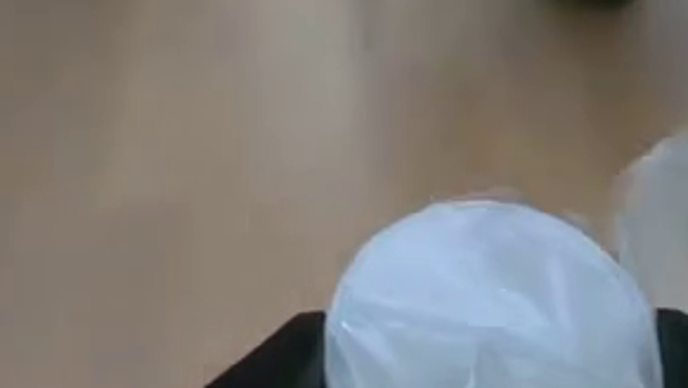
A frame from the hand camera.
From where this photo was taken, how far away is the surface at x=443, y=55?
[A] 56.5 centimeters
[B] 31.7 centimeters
[B]
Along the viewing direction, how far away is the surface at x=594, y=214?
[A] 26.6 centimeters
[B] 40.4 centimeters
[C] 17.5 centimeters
[A]
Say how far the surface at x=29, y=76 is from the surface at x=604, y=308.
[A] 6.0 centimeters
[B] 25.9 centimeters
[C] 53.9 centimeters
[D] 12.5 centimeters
[B]
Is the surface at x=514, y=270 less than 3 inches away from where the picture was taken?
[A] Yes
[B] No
[B]
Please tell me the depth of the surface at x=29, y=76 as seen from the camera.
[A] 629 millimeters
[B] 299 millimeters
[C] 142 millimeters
[B]
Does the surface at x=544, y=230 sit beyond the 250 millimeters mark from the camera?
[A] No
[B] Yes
[A]
